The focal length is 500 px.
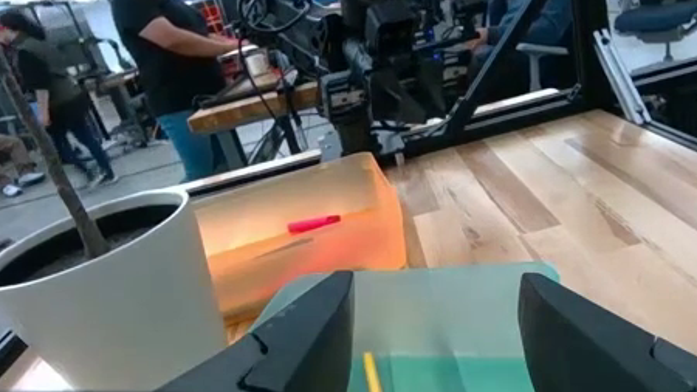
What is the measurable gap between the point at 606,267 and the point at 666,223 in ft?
0.266

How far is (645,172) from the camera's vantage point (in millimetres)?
492

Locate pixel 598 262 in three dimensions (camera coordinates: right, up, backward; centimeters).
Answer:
(19.9, -5.3, -37.9)

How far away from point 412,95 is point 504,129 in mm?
236

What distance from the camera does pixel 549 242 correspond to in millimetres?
429

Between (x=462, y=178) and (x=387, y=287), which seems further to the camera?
(x=462, y=178)

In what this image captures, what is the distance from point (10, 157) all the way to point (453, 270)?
560.8 cm

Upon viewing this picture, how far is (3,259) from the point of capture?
1.169ft

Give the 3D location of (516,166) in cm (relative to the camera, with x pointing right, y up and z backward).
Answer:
(20.8, 3.6, -60.4)

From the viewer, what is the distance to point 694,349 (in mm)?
277

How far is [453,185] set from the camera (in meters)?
0.603

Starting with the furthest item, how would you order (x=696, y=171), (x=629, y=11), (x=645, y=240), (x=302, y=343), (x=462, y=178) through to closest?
1. (x=629, y=11)
2. (x=462, y=178)
3. (x=696, y=171)
4. (x=645, y=240)
5. (x=302, y=343)

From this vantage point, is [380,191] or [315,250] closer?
[315,250]

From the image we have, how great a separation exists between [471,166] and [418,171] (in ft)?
0.241

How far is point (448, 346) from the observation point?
1.096ft

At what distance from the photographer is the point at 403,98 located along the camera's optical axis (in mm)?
548

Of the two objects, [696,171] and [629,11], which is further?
[629,11]

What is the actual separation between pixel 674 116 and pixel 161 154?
16.349 ft

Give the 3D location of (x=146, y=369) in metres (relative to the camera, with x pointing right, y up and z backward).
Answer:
(-0.128, -0.111, -0.330)

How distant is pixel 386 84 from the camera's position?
544 mm

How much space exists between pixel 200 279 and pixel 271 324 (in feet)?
0.969

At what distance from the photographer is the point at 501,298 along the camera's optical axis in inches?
12.02

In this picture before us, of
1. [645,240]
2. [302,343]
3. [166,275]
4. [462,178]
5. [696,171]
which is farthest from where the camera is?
[462,178]
